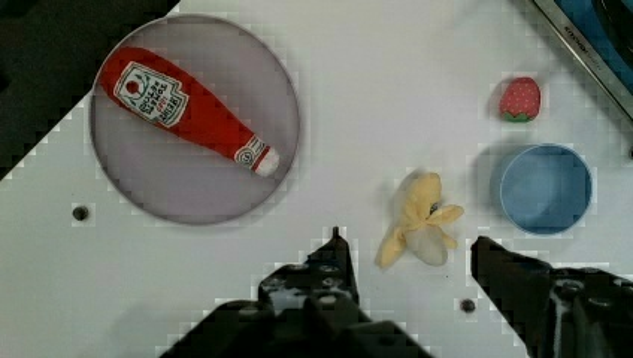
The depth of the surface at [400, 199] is 0.571 m.
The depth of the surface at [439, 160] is 0.572 m.
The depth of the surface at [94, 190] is 0.563 m.
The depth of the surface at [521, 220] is 0.568 m.
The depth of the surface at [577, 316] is 0.112 m.
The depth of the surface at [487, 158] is 0.570 m.
